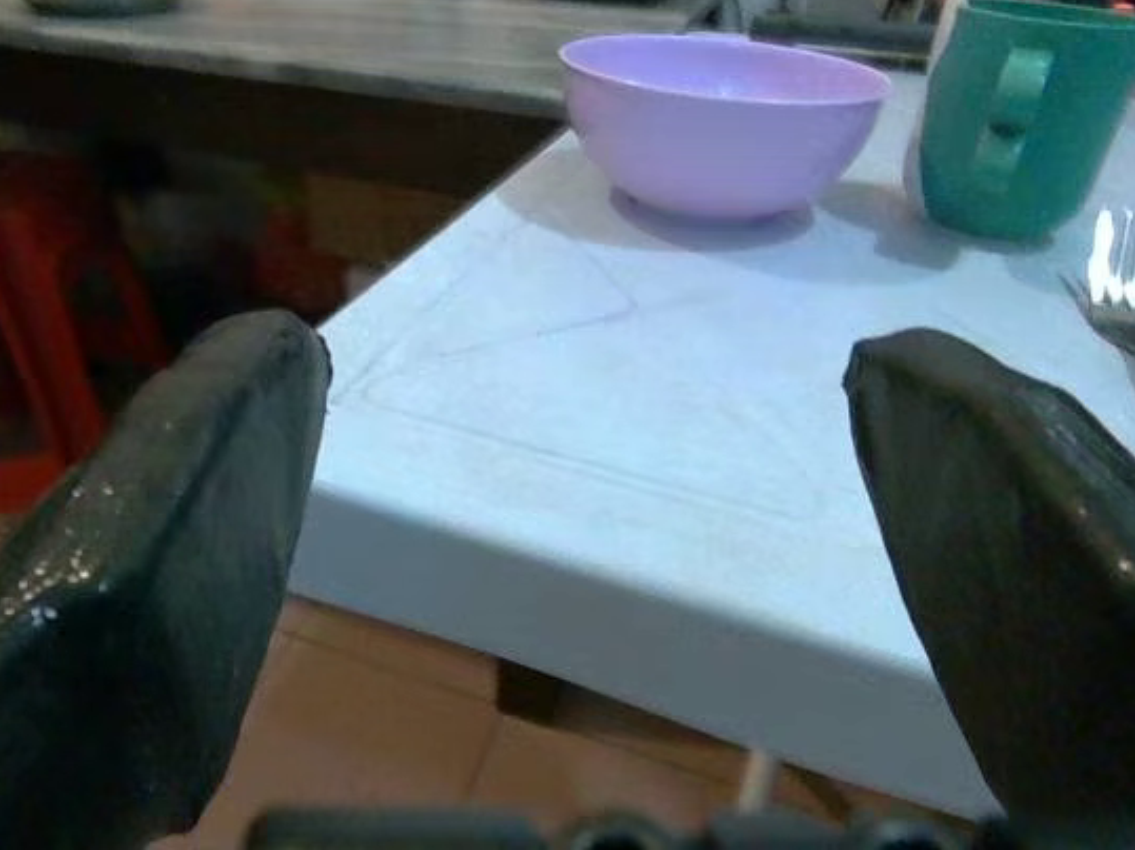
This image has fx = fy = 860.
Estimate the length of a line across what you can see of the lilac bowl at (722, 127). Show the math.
True size ≈ 12.2 cm
Edge pixels: (569, 116), (867, 138)
Apparent size = √((867 − 569)² + (138 − 116)²) = 299 px
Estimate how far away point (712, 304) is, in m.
0.30
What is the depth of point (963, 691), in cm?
7.9
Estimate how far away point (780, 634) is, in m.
0.17
